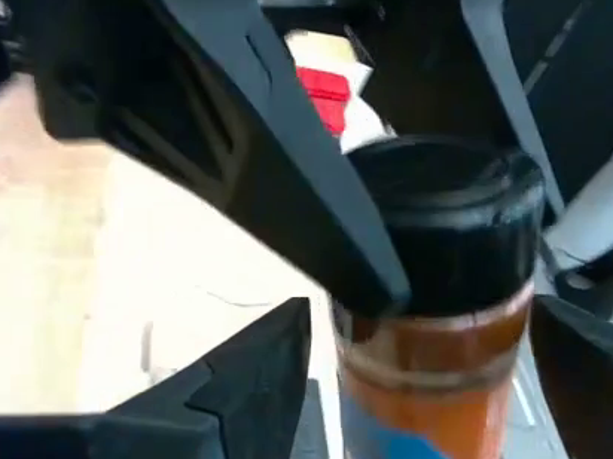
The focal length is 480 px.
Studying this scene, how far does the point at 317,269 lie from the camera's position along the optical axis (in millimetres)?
84

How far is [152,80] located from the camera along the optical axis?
9.7 centimetres

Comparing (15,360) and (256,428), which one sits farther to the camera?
(15,360)

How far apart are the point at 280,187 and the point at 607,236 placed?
232.6 cm

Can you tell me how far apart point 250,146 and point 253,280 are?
389mm

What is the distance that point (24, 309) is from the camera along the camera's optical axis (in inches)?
15.82

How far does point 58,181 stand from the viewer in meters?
0.48

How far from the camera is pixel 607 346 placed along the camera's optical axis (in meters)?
0.07

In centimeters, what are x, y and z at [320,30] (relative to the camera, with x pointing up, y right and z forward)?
(5.6, 0.4, 13.6)

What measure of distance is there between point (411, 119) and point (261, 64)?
0.07 metres

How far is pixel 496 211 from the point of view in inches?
3.06

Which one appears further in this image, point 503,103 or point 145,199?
point 145,199

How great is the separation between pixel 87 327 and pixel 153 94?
0.35 m

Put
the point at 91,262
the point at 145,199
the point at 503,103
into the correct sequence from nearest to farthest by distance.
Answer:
the point at 503,103 → the point at 91,262 → the point at 145,199

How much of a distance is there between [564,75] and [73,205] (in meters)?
1.44

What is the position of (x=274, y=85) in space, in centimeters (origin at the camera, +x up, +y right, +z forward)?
(2.3, -0.5, 8.0)

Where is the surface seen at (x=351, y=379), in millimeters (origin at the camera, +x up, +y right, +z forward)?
(-30, 9, 96)

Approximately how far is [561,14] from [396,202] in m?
1.47

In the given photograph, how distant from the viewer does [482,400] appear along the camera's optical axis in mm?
92

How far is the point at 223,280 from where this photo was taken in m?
0.46

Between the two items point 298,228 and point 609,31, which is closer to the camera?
point 298,228

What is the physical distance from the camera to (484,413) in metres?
0.09

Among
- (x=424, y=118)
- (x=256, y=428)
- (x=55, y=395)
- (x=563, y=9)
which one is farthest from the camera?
(x=563, y=9)
